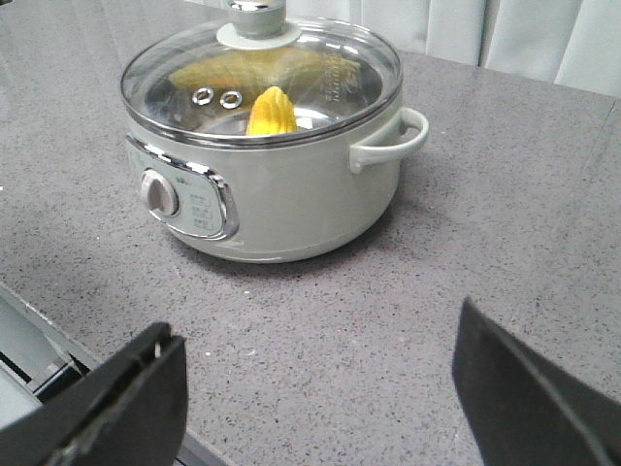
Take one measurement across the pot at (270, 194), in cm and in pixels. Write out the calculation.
Physical span ≈ 23.0 cm
Edge pixels: (138, 188), (400, 71)
Span in pixels = √((400 - 138)² + (188 - 71)²) = 287 px
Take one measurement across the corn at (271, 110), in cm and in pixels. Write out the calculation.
Physical span ≈ 3.8 cm
Edge pixels: (251, 112), (293, 108)
Span in pixels = √((293 - 251)² + (112 - 108)²) = 42 px
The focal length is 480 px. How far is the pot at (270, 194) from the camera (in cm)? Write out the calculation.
Depth = focal length · physical span / span in pixels = 480 · 23.0 / 287 = 38.5 cm
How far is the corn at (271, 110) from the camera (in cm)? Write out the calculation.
Depth = focal length · physical span / span in pixels = 480 · 3.8 / 42 = 43.4 cm
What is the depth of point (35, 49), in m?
0.82
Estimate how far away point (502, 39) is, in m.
0.67
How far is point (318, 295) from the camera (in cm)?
40.0
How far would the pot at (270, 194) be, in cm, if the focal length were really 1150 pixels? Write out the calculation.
Depth = focal length · physical span / span in pixels = 1150 · 23.0 / 287 = 92.2 cm
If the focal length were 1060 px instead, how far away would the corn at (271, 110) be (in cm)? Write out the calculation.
Depth = focal length · physical span / span in pixels = 1060 · 3.8 / 42 = 95.9 cm
